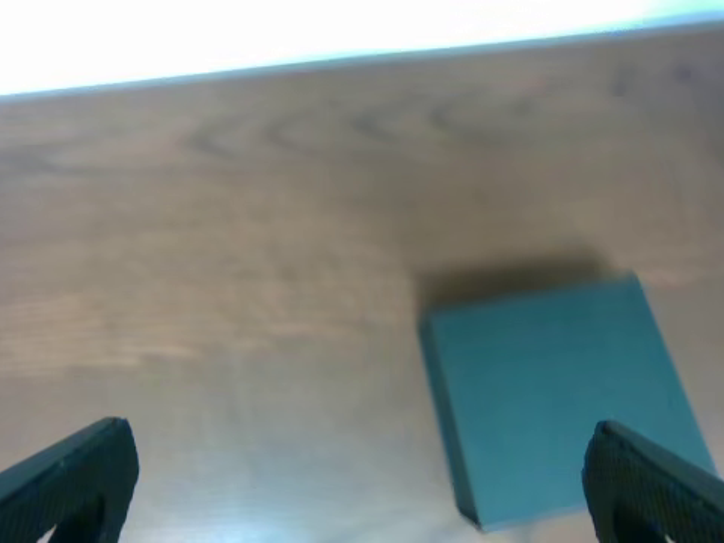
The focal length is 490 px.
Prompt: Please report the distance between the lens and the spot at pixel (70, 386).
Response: 0.487 m

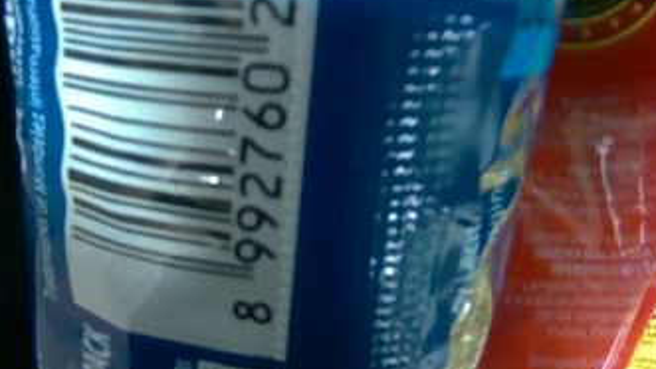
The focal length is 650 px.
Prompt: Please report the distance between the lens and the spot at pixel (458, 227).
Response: 0.055 m

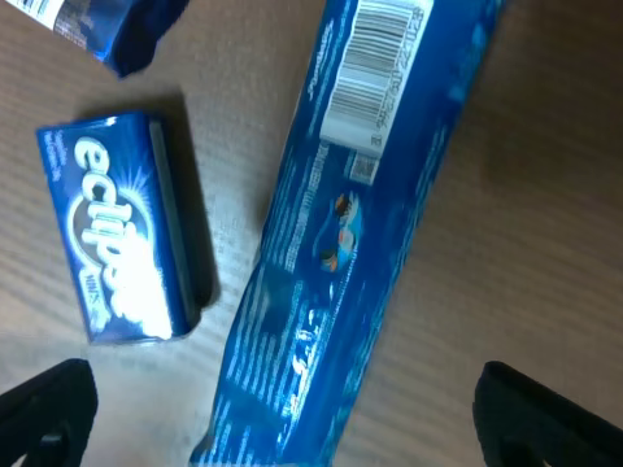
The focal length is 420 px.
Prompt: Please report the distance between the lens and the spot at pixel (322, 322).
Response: 0.114 m

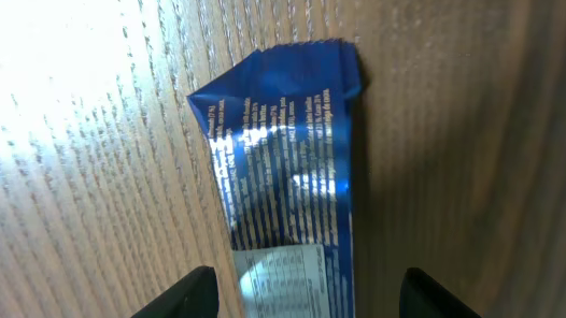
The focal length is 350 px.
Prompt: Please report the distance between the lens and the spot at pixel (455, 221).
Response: 0.108 m

